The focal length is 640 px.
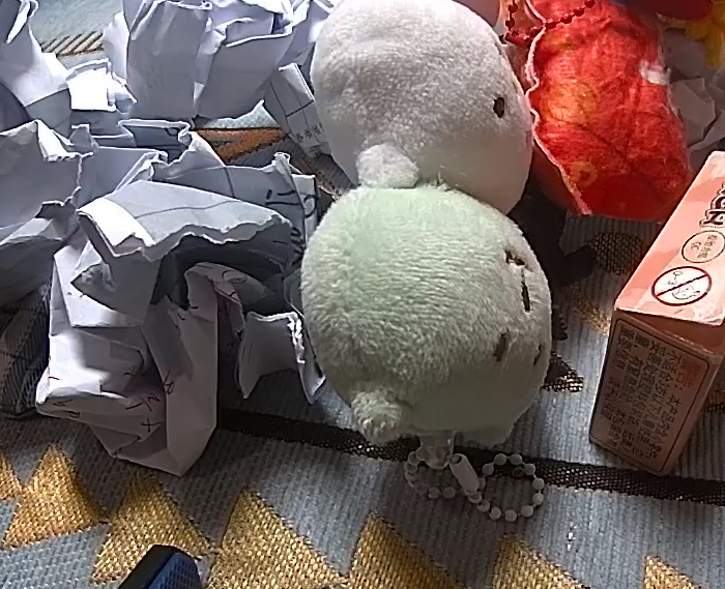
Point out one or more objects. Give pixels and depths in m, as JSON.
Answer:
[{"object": "pink carton", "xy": [698, 311], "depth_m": 0.081}, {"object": "patterned blue mat", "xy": [563, 569], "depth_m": 0.101}]

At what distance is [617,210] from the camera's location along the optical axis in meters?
0.13

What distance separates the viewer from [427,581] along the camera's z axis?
104mm

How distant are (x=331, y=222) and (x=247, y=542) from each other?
0.209 feet

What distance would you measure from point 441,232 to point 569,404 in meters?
0.06

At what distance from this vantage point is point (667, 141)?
12.7cm

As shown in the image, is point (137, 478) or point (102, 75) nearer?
point (137, 478)

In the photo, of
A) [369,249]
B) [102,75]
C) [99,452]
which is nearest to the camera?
[369,249]

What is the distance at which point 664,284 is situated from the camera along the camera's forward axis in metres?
0.09

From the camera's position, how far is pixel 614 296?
5.59 inches

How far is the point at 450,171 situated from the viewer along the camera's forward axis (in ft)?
0.30

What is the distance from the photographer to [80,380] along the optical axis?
4.32 inches

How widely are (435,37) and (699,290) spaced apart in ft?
0.18

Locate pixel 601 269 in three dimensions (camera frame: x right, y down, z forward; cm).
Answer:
(5.8, -0.7, 14.8)

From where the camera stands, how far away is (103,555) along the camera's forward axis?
115 millimetres

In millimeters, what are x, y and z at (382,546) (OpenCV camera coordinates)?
(3, 45, 110)

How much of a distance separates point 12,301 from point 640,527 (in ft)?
0.51
